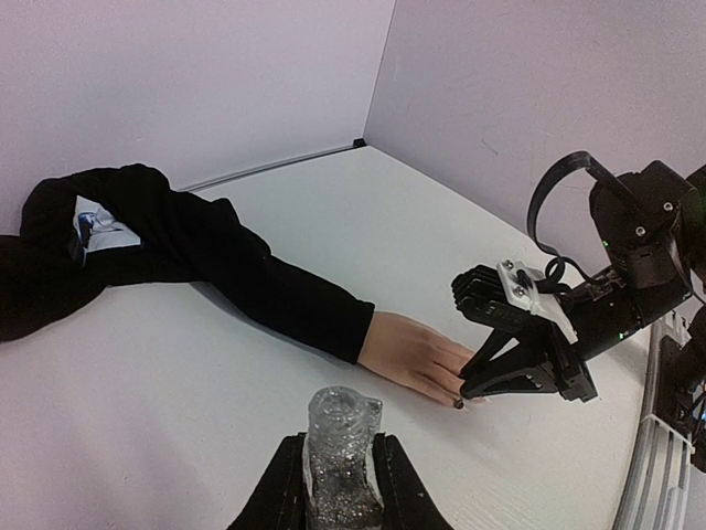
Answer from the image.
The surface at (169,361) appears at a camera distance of 12.7 inches.
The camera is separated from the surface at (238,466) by 10.3 inches.
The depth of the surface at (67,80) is 13.9 inches.
